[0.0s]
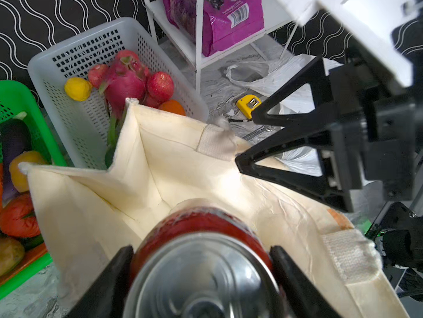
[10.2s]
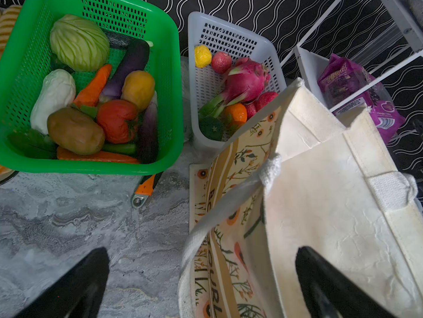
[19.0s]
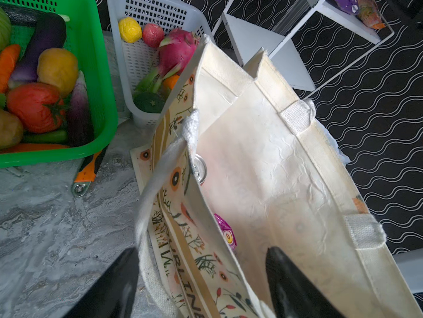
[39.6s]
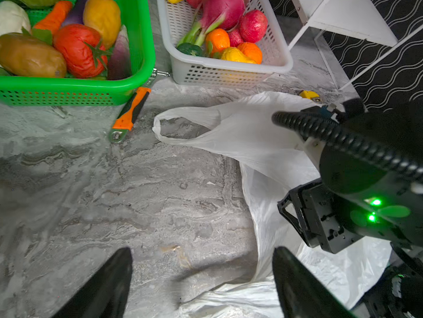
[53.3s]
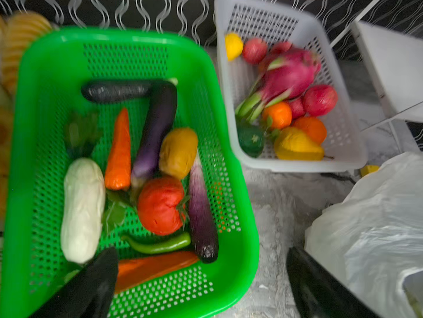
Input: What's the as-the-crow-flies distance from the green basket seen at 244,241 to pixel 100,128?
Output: 0.28 metres.
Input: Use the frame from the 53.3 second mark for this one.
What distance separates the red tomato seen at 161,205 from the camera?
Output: 0.26 metres.
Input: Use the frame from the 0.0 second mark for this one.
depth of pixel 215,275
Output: 0.08 metres.
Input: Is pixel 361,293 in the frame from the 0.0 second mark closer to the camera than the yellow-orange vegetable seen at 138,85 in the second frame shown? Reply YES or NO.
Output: YES.
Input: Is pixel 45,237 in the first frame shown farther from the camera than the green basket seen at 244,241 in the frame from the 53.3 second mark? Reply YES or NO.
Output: NO.
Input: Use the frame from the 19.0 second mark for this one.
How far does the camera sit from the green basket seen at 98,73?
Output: 0.34 metres.
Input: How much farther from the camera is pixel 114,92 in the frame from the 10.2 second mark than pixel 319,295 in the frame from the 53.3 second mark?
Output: 0.29 metres.
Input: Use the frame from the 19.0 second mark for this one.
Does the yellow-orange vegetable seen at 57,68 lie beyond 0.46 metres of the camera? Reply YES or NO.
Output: NO.
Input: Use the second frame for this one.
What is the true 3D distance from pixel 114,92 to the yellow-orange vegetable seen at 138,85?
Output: 0.05 metres.
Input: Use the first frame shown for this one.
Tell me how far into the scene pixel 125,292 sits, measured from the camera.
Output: 0.08 metres.
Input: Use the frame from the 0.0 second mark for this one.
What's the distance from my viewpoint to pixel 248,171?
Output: 0.16 metres.
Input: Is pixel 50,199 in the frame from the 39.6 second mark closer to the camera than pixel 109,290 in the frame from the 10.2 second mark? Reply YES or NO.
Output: YES.
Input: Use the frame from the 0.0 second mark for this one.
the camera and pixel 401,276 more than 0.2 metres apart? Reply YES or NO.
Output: YES.
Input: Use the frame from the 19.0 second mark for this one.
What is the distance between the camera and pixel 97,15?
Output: 0.37 metres.
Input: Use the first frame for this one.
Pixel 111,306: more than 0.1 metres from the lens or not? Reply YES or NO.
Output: NO.
